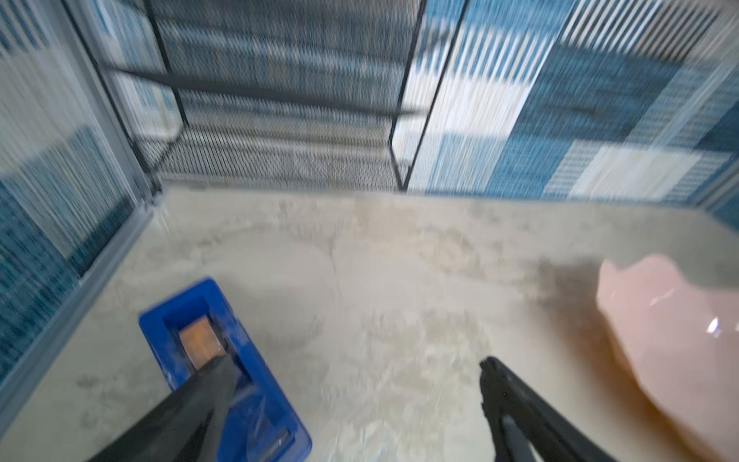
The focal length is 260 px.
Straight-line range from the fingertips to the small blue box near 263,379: 5.1 inches.
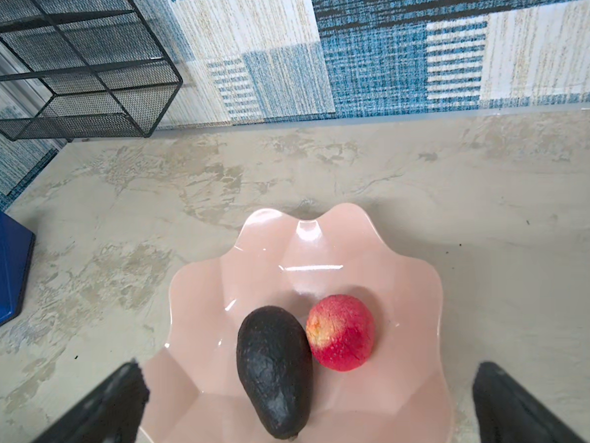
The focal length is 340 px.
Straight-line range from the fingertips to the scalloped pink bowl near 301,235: 10.4 inches.
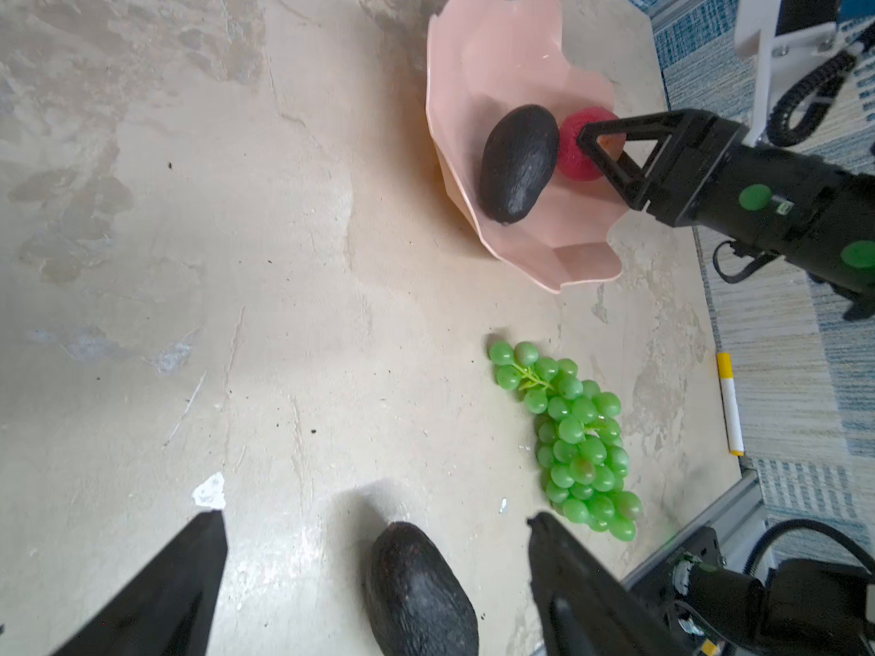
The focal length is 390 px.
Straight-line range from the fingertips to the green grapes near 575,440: 10.3 inches.
